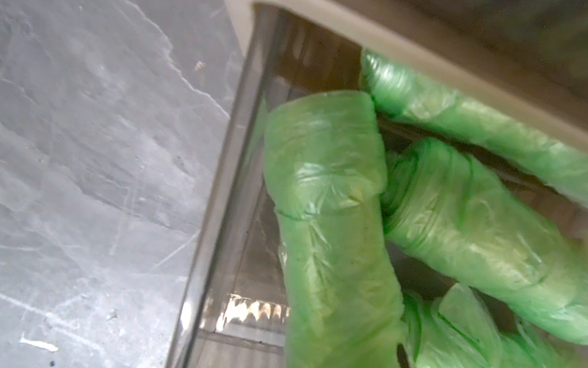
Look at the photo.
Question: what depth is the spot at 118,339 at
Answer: The z-distance from the camera to the spot at 118,339 is 0.148 meters.

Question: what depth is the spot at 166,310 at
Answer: The camera is separated from the spot at 166,310 by 0.148 meters.

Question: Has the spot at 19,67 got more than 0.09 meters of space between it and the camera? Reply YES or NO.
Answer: YES

